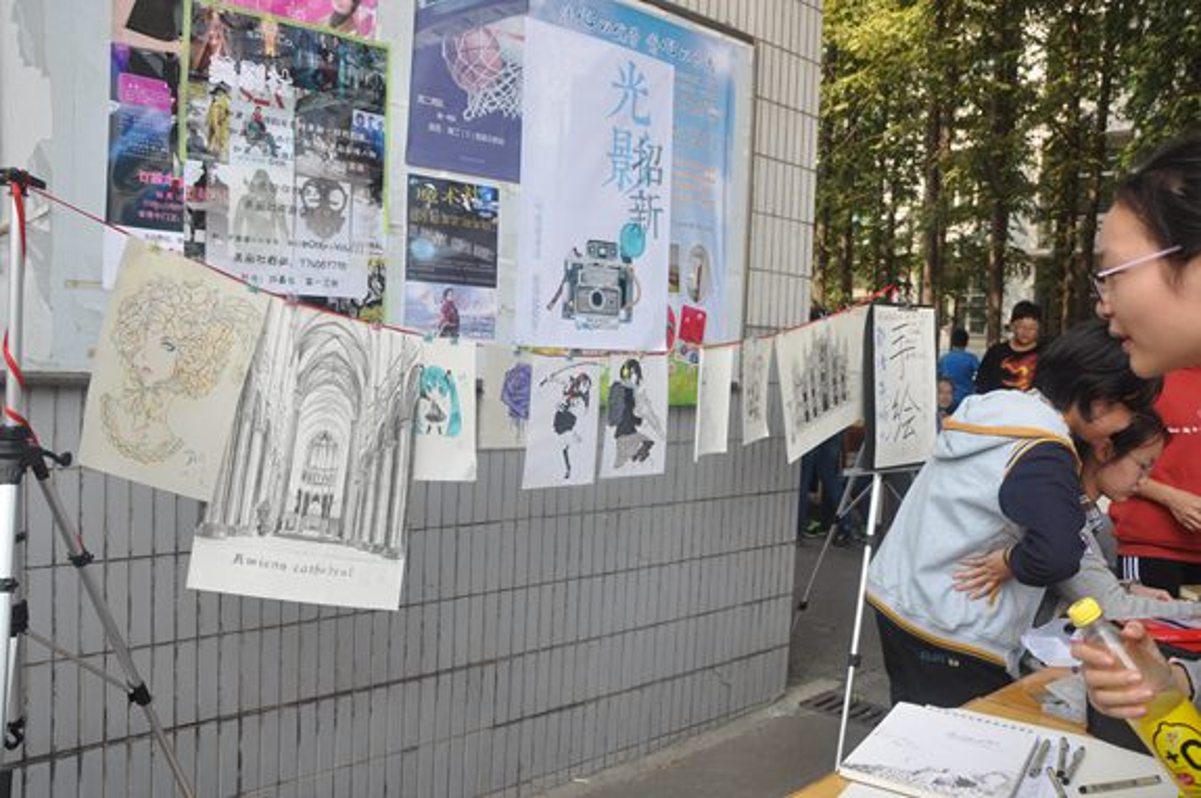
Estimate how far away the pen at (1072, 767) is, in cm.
171.4
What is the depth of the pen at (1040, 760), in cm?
173.3
